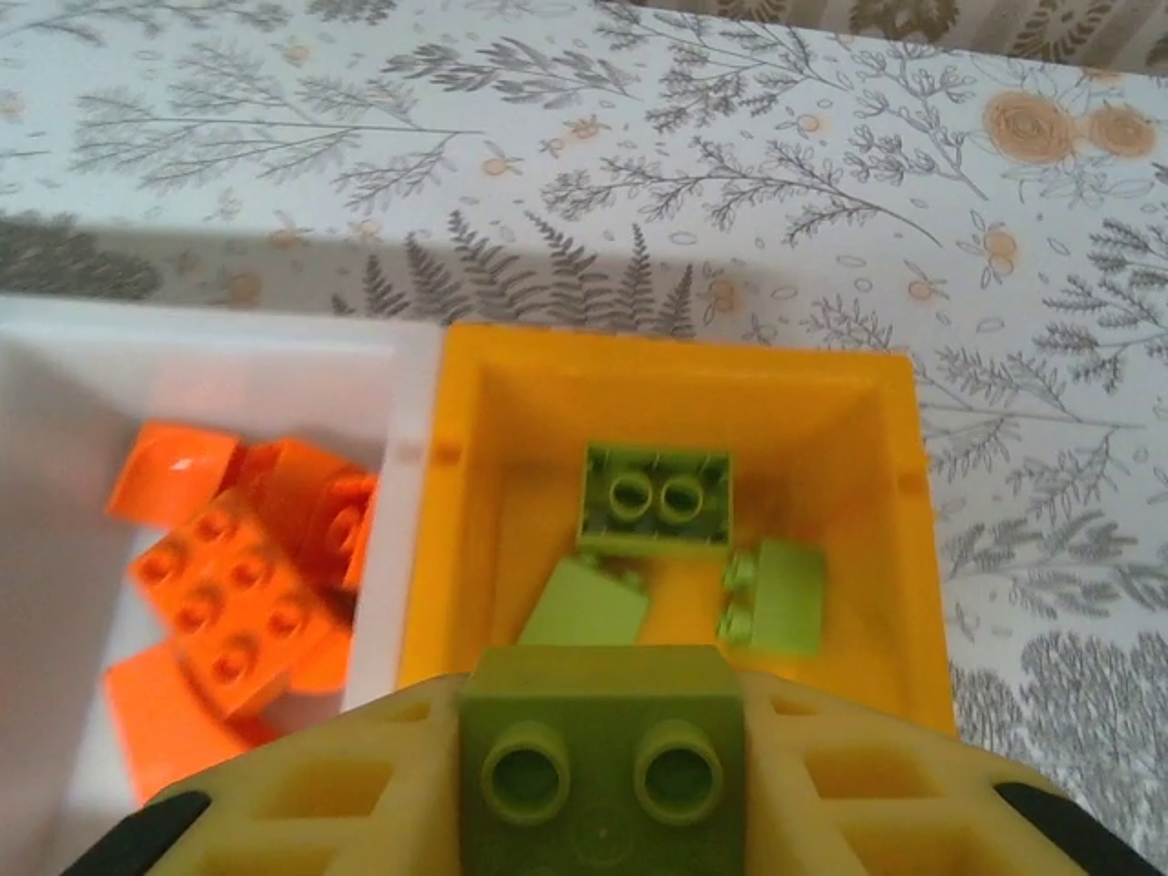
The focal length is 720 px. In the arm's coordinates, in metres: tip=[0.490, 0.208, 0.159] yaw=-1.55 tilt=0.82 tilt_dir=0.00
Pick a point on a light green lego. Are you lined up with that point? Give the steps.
Light green lego: pixel (601, 749)
Spot straight below the gripper: (598, 708)
Error right in the picture ≈ -0.001 m
Error up in the picture ≈ -0.004 m
Picture right, in the arm's axes = (cos(yaw), sin(yaw)) = (cos(-1.55), sin(-1.55)) = (0.021, -1.000)
Picture up, in the arm's axes = (-sin(yaw), cos(yaw)) = (1.000, 0.021)
Move = error right · picture right + error up · picture up = -0.001 · (0.021, -1.000) + (-0.004) · (1.000, 0.021) = (-0.004, 0.001) m
Target = tip + move = (0.490, 0.208) + (-0.004, 0.001) = (0.486, 0.209) m
Length of the move = √((-0.004)² + 0.001²) = 0.004 m
Lined up (within 0.02 m)? 0.004 < 0.02, so yes
